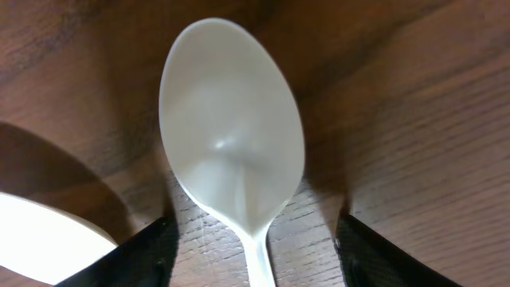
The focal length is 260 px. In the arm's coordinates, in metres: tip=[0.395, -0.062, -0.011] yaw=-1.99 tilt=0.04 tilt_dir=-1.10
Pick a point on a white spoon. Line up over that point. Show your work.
White spoon: at (231, 123)
Spot straight below the gripper: (252, 237)
Offset right in the image ≈ -0.007 m
Offset up in the image ≈ 0.044 m
Image right, in the arm's axes = (cos(yaw), sin(yaw)) = (cos(-1.99), sin(-1.99)) = (-0.407, -0.913)
Image up, in the arm's axes = (-sin(yaw), cos(yaw)) = (0.913, -0.407)
Move = offset right × image right + offset up × image up = -0.007 × (-0.407, -0.913) + 0.044 × (0.913, -0.407) = (0.043, -0.012) m
Goal = tip + move = (0.395, -0.062) + (0.043, -0.012) = (0.438, -0.074) m
Length of the move = √(0.043² + (-0.012)²) = 0.045 m
Lined up to begin with (within 0.02 m)? 0.045 ≥ 0.02, so no
